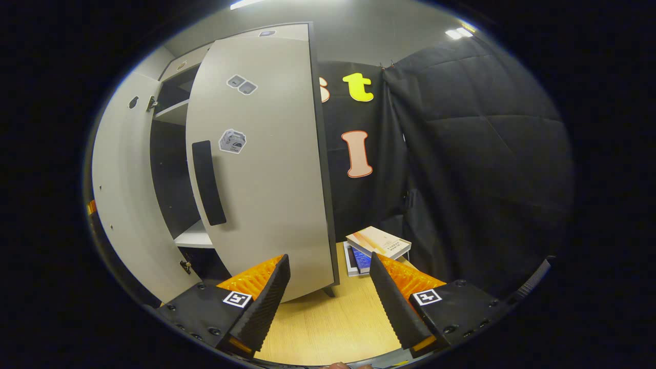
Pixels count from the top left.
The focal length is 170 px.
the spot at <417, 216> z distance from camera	885 mm
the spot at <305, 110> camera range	274 mm
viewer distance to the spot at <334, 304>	425 mm
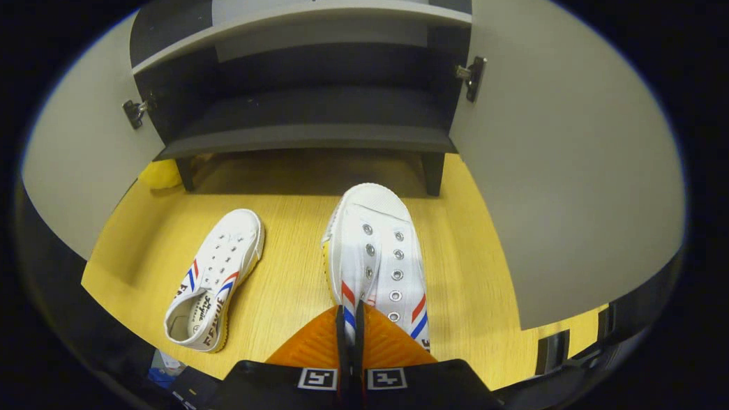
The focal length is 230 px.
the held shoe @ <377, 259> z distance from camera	157 mm
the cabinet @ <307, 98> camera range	354 mm
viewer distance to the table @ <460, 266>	269 mm
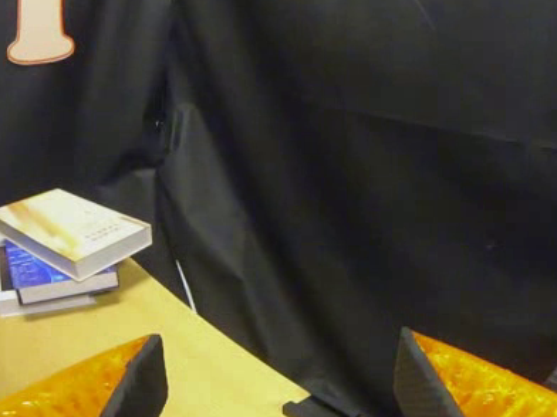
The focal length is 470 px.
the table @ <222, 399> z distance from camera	537 mm
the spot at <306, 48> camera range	757 mm
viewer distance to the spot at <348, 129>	782 mm
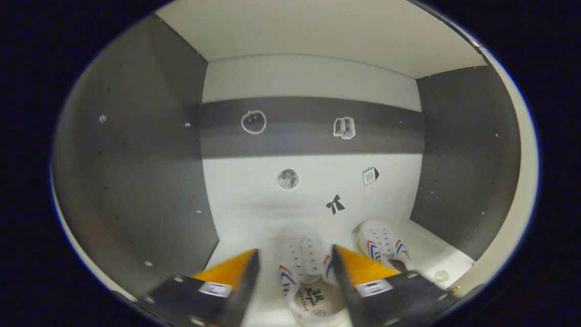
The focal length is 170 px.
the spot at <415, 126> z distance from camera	298 mm
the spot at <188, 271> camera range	167 mm
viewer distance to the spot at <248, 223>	298 mm
